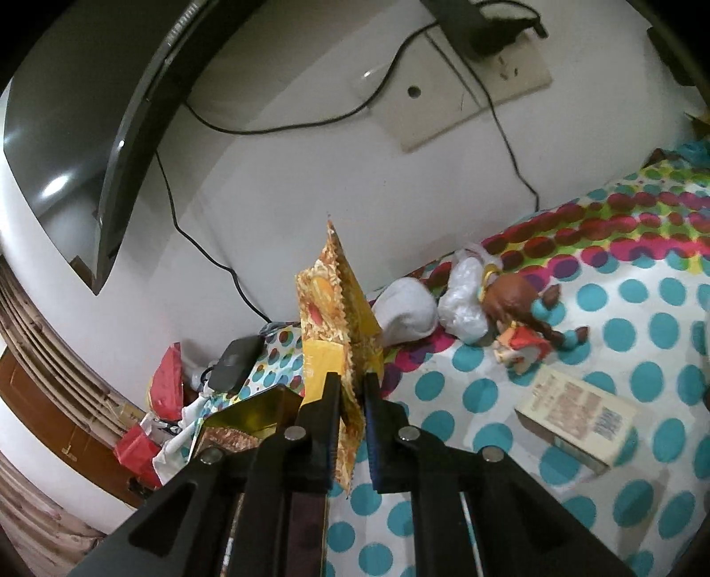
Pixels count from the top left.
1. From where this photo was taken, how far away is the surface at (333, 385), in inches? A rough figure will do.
roughly 4 inches
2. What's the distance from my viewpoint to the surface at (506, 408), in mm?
roughly 135 millimetres
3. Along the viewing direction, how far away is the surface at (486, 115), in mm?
roughly 171 millimetres
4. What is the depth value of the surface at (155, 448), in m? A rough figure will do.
roughly 0.35 metres
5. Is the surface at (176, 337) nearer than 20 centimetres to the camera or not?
no
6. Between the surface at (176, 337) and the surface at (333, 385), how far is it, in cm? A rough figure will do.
roughly 60 centimetres
